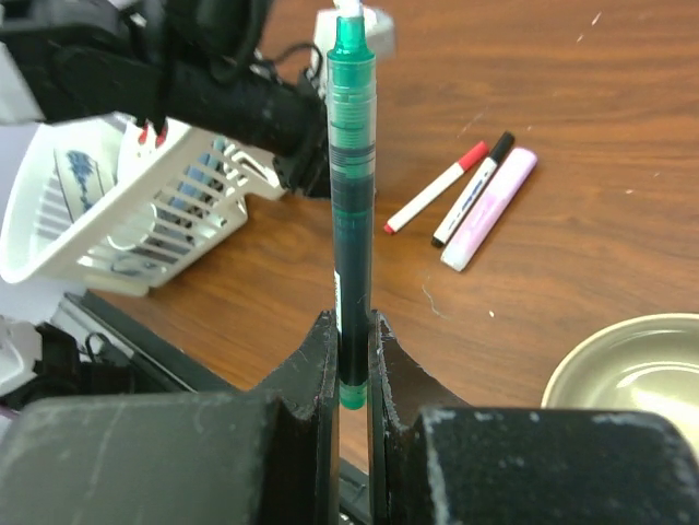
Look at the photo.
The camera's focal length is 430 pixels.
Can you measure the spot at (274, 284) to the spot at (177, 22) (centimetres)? 28 centimeters
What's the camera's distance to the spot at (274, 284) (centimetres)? 49 centimeters
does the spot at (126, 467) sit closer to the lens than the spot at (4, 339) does Yes
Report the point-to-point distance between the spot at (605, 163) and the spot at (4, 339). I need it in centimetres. 55 centimeters
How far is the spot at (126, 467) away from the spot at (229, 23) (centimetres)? 31 centimeters
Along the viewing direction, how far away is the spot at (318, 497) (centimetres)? 6 centimeters
